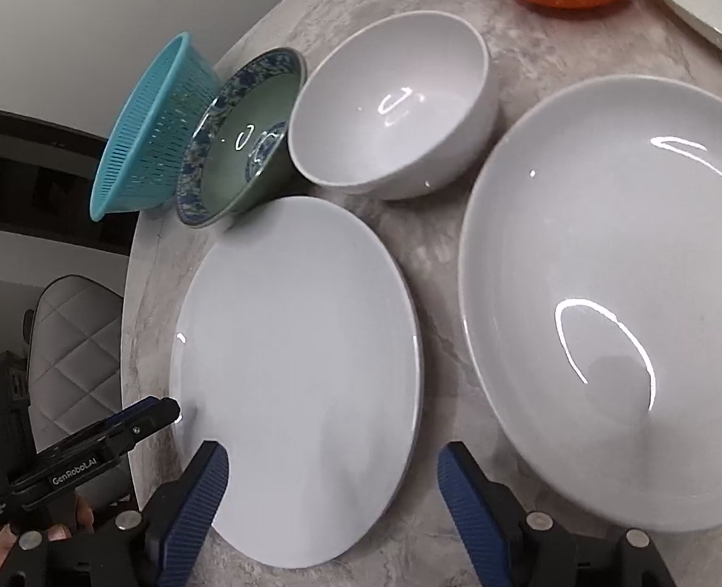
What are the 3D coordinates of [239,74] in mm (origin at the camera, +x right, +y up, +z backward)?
(-100, 198, -274)

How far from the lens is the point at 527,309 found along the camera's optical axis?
147mm

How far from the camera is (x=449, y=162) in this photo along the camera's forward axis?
0.150 m

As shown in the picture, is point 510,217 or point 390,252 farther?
point 390,252

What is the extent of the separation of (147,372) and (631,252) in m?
0.451

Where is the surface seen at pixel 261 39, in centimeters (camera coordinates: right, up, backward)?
(-11.5, 33.1, -38.1)

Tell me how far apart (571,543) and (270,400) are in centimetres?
20.8

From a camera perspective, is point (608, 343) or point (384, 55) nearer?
point (608, 343)

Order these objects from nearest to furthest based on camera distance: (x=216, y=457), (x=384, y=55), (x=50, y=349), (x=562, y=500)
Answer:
(x=216, y=457)
(x=562, y=500)
(x=384, y=55)
(x=50, y=349)

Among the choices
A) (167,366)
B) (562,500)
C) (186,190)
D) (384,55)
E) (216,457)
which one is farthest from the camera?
(167,366)

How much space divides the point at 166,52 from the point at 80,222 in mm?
3193

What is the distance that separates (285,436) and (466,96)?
23.7 centimetres

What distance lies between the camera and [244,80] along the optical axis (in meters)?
0.275

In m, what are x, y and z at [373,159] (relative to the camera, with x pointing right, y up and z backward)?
(0.008, 0.083, -0.219)

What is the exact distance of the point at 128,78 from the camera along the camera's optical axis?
0.741 m

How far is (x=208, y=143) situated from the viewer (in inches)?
11.65

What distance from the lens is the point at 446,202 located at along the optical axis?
0.615 feet

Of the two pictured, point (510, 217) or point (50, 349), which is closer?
point (510, 217)

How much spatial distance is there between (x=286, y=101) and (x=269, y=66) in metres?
0.036

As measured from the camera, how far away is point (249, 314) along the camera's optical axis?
10.45 inches

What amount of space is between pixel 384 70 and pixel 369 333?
0.159 m

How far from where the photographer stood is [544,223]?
153 millimetres

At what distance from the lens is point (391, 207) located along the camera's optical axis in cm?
20.8
